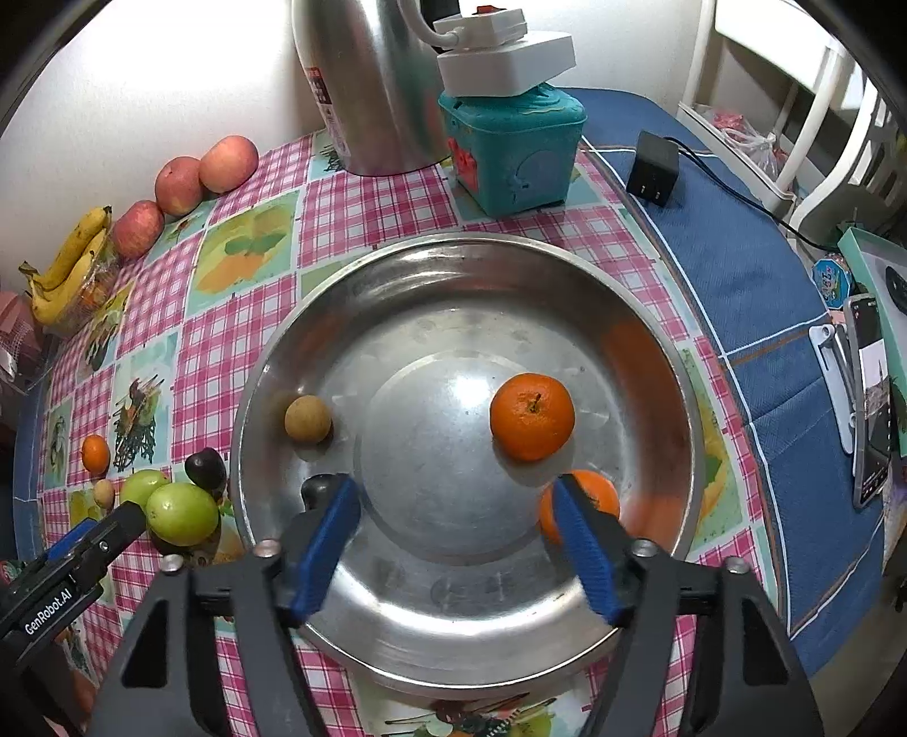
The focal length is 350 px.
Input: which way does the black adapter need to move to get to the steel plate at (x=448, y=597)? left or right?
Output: left
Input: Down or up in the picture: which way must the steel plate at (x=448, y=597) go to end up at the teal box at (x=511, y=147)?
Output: up
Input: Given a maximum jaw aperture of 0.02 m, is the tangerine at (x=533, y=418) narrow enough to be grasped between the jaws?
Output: no
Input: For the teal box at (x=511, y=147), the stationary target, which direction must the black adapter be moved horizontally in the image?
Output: left
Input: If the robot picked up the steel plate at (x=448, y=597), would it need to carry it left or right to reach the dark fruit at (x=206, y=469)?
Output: left
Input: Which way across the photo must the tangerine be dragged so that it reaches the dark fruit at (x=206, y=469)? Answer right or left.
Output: left
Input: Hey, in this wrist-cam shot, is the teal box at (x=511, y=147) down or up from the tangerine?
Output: up
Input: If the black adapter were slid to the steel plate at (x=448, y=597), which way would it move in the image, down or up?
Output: down
